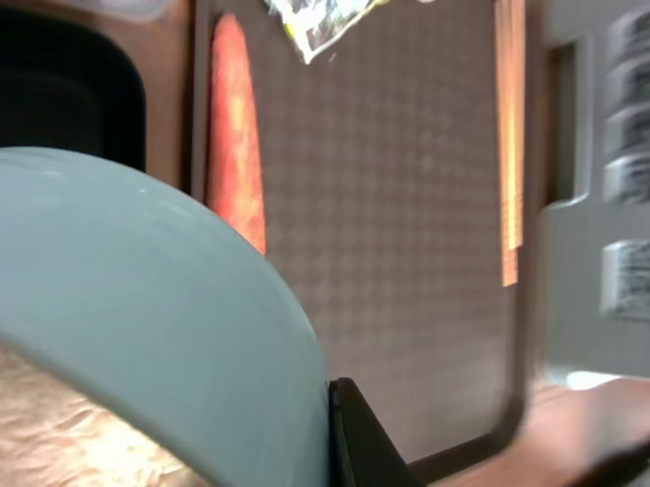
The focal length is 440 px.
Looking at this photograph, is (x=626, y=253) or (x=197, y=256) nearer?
(x=197, y=256)

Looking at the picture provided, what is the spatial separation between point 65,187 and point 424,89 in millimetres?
296

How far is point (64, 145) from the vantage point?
19.3cm

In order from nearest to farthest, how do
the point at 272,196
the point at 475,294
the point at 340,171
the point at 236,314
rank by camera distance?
the point at 236,314, the point at 272,196, the point at 340,171, the point at 475,294

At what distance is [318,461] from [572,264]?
1.274 ft

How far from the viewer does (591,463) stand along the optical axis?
48.0cm

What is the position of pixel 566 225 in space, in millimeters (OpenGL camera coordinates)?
(217, 16, -395)

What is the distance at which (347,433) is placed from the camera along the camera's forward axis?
0.07 m

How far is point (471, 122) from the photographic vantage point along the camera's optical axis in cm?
35.1

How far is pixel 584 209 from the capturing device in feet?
1.26

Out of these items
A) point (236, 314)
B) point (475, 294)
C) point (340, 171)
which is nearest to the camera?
point (236, 314)

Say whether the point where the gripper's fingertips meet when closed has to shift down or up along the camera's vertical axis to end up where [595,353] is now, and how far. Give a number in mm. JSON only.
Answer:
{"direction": "down", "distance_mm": 60}

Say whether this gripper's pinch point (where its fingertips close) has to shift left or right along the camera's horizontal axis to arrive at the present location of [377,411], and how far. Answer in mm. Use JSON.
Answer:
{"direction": "right", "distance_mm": 38}

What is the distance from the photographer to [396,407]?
311mm

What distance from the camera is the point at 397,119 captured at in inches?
12.03

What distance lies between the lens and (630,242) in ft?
1.17

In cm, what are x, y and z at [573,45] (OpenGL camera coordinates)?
(22.4, 17.9, -39.5)

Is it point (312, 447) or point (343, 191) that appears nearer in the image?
point (312, 447)

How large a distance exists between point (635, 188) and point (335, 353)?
0.936 ft

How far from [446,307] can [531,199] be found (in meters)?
0.14

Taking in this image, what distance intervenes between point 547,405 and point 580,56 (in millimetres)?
325

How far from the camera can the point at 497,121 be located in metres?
0.37

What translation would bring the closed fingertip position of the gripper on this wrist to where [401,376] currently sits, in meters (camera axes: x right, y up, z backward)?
(0.056, -0.061, -0.217)

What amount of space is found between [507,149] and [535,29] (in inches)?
4.87

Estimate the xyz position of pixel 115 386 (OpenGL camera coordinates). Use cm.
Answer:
(-2.3, -1.6, -4.8)

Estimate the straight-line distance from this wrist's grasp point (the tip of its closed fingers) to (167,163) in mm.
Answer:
163

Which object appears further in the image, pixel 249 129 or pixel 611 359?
pixel 611 359
